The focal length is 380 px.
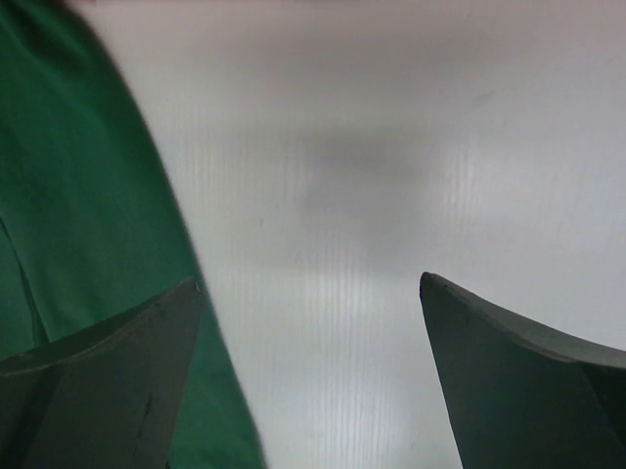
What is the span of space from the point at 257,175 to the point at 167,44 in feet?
0.343

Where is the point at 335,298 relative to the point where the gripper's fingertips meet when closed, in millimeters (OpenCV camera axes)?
(17, 25, 126)

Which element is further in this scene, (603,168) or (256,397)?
(256,397)

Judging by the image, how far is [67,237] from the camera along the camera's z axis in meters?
0.286

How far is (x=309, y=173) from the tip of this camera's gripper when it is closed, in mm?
125

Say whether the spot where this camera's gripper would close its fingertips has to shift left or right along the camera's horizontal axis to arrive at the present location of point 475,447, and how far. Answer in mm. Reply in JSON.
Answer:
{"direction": "right", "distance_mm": 45}

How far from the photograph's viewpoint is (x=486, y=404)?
95mm

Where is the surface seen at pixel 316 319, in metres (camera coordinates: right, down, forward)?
(0.002, 0.059, 0.282)

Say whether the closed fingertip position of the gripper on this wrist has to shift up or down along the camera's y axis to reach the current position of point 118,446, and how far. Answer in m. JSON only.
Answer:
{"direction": "down", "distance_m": 0.030}

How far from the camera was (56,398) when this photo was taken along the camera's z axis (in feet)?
0.217

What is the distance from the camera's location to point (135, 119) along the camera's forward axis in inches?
10.37

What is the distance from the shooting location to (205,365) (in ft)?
0.982

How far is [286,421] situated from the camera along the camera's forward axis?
0.309m

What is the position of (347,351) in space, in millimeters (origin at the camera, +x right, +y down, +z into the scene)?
(25, 83, 284)

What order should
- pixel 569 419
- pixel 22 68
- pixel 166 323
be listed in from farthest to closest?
1. pixel 22 68
2. pixel 166 323
3. pixel 569 419

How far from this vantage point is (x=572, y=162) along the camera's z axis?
229 millimetres

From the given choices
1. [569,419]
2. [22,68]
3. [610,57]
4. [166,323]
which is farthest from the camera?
[22,68]

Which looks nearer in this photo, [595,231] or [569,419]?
[569,419]

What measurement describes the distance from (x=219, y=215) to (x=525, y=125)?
0.683 feet

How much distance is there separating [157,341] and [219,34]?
8.37 inches

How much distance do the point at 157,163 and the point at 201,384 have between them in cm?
17.4

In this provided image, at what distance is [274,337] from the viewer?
292mm

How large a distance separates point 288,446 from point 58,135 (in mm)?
299

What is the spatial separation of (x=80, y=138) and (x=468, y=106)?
0.866 feet

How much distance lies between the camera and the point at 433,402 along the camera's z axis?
0.283 metres

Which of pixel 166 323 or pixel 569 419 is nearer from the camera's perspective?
pixel 569 419

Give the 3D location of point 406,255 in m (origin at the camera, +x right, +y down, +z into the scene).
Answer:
(0.063, 0.011, 0.260)
